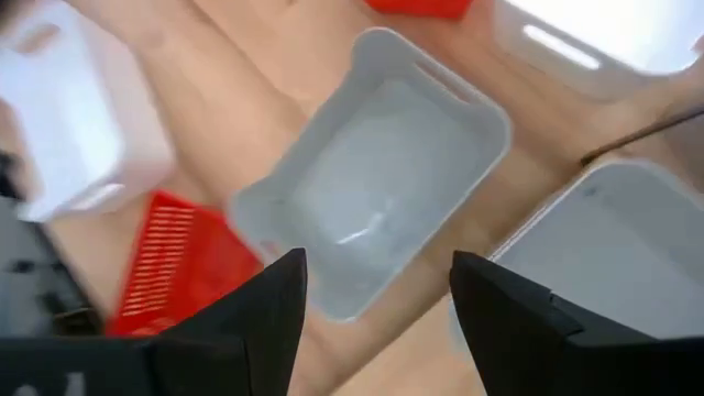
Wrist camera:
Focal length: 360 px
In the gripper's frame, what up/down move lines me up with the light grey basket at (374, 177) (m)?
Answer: For the arm to point straight at the light grey basket at (374, 177), its up/down shift in the end effector's frame is 0.044m down.
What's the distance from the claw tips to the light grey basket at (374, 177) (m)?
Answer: The fingertips are 0.237m from the light grey basket at (374, 177).
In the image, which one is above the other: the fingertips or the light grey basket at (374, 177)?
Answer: The light grey basket at (374, 177) appears above the fingertips in the image.
